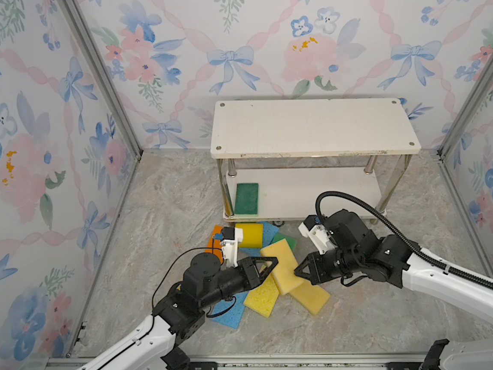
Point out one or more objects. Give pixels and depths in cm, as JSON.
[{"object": "dark green scouring sponge", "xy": [246, 195], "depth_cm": 99.7}]
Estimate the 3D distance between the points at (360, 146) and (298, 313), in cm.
46.6
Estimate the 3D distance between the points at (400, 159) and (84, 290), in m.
0.959
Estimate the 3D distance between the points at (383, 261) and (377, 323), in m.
0.383
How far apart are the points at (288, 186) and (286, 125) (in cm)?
27.8
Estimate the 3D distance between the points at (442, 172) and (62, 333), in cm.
130.0
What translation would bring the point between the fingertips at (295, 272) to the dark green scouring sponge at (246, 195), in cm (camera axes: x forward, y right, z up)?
23.4, -13.5, 17.3
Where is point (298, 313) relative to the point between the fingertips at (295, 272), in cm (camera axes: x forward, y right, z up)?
9.4, 1.3, -13.5
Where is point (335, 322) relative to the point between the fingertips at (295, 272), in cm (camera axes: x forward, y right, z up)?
8.2, 11.1, -15.2
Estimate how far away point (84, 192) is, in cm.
92.0
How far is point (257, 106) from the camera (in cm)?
85.2
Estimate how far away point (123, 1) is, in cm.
85.5
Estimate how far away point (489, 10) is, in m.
0.864
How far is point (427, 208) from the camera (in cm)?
107.3
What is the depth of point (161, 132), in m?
1.208
